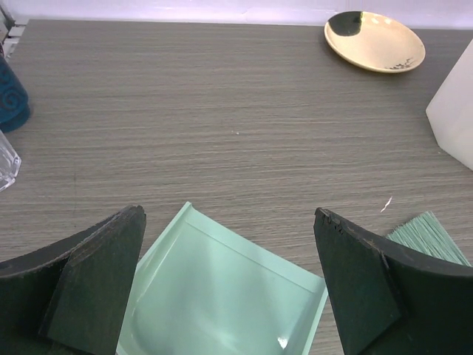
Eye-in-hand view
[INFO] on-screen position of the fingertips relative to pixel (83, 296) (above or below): Above
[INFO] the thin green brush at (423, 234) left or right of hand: Right
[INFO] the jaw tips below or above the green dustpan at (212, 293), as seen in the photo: Above
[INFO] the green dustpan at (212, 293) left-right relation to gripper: Left
